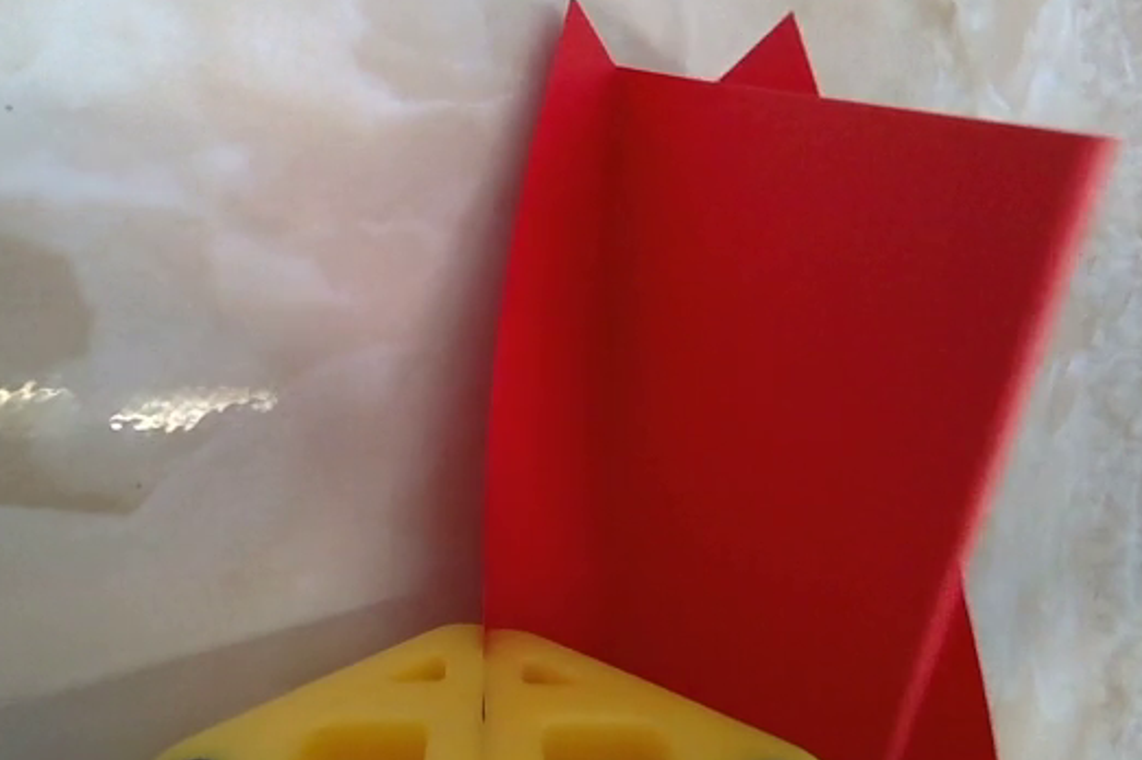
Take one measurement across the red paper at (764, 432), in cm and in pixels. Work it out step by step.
Real size ≈ 5.5 cm
Edge pixels: (495, 382), (989, 474)
Size in pixels = √((989 - 495)² + (474 - 382)²) = 502 px
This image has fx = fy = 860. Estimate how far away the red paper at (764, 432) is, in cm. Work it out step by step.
Distance from the camera = focal length · real size / size in pixels = 860 · 5.5 / 502 = 9.4 cm
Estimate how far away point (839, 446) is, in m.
0.095
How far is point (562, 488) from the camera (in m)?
0.114
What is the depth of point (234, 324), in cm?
8.7
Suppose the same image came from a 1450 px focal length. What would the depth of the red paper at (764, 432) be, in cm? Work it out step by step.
Distance from the camera = focal length · real size / size in pixels = 1450 · 5.5 / 502 = 15.9 cm
